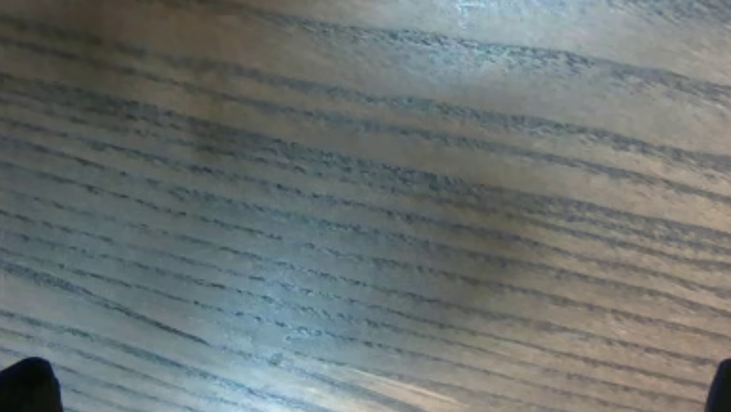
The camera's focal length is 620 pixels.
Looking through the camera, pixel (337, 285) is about 14.5 cm away.
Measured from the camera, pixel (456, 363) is 15.7 cm away.
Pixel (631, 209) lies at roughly 14.2 cm from the camera.
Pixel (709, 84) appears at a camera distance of 13.0 cm.
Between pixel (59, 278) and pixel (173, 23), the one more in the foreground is pixel (173, 23).
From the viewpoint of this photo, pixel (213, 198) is 13.4 cm away.
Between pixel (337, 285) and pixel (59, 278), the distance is 6.2 cm.
